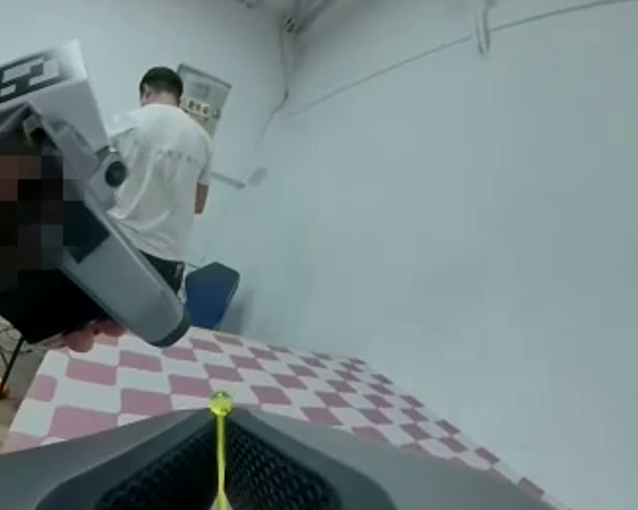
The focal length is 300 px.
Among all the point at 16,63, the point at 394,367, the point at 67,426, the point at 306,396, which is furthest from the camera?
the point at 394,367

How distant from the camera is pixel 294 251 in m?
1.70

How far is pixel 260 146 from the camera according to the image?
7.896 feet

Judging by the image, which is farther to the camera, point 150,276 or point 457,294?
point 457,294

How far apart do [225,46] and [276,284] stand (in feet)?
6.58

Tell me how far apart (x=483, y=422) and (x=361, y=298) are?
2.061 feet

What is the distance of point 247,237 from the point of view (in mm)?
2234

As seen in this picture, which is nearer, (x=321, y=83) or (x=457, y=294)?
(x=457, y=294)

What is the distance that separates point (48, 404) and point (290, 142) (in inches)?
83.32

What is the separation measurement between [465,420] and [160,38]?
2880 millimetres

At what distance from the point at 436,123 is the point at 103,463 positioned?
4.488ft

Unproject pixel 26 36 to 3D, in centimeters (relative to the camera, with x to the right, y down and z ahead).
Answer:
(-205.8, -176.5, 122.5)

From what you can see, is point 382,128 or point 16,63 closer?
point 16,63

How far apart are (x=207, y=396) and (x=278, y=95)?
8.348 ft

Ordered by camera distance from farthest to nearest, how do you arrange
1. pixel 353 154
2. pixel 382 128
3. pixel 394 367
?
pixel 353 154, pixel 382 128, pixel 394 367

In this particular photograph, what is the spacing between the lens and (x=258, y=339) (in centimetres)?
171.1

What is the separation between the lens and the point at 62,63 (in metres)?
0.11

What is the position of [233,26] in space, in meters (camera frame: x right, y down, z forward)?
(-0.597, -1.951, 2.093)

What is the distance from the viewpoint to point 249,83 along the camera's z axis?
7.427 feet

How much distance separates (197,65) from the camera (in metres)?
2.01

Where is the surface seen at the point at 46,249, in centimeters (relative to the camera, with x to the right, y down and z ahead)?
(-11.3, -0.3, 9.1)

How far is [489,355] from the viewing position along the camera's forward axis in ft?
2.67

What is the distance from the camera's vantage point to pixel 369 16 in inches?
66.18
